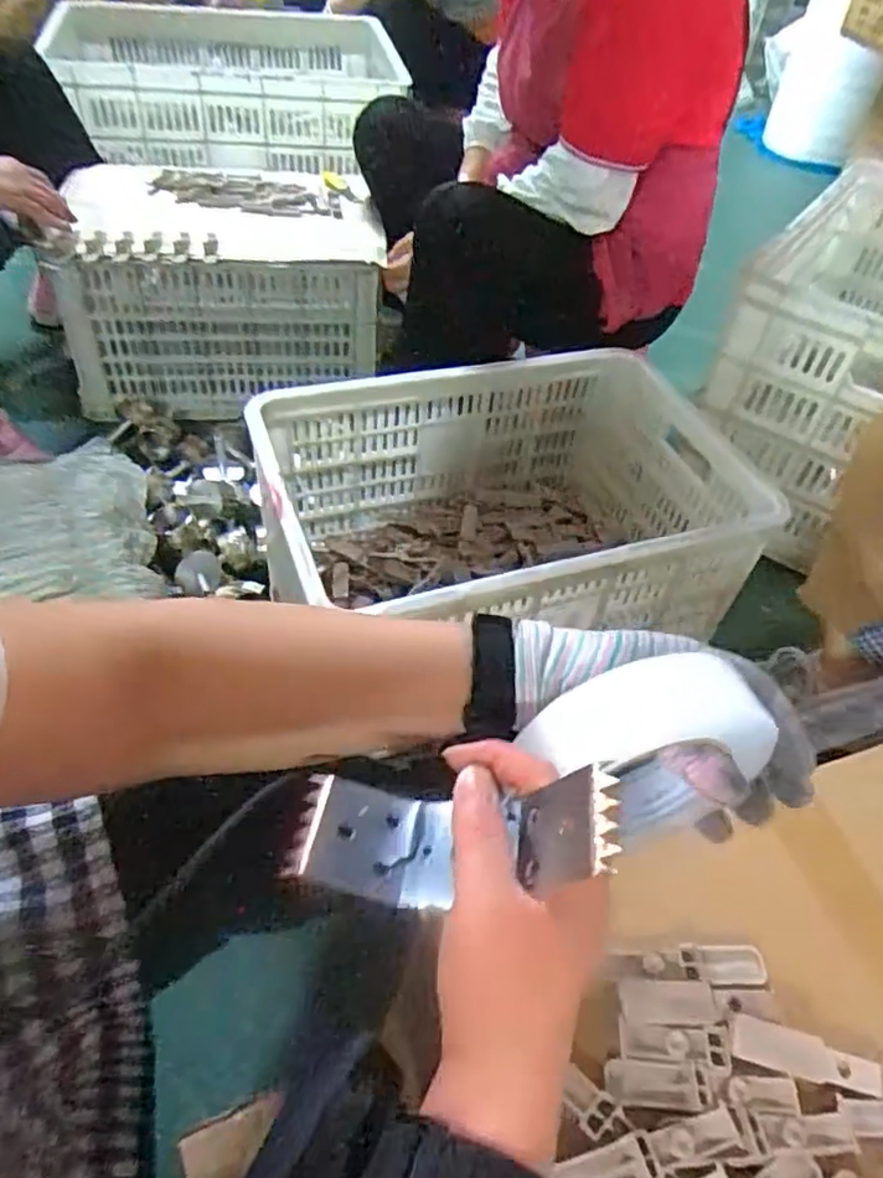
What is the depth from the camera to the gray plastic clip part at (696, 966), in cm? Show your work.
Edges: (606, 966), (766, 968)
True span parallel to the image plane: about 9.3 cm
Span in pixels = sqrt((766 - 606)^2 + (968 - 966)^2) = 160 px
Focal length: about 740 px
Depth = focal length * true span / span in pixels = 740 * 9.3 / 160 = 43.0 cm
